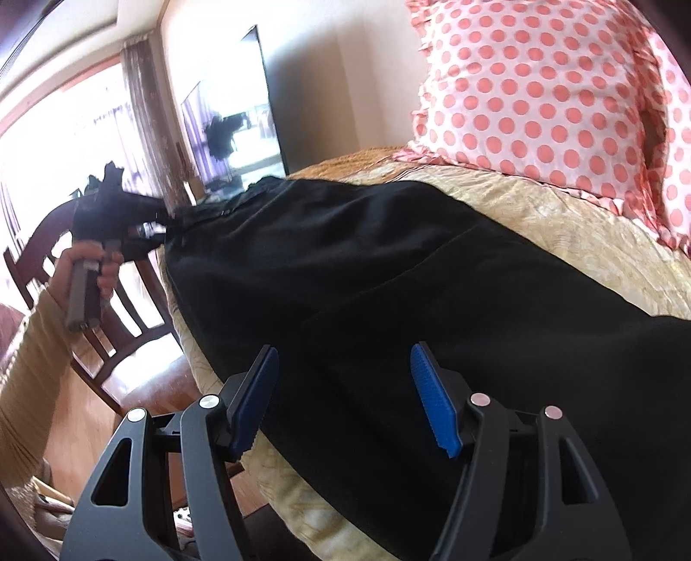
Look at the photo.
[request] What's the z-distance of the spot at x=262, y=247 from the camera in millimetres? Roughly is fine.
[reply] approx. 233 millimeters
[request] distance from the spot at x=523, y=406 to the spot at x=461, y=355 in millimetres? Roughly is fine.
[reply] approx. 42 millimeters
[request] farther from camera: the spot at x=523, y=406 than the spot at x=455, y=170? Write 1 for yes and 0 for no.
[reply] 0
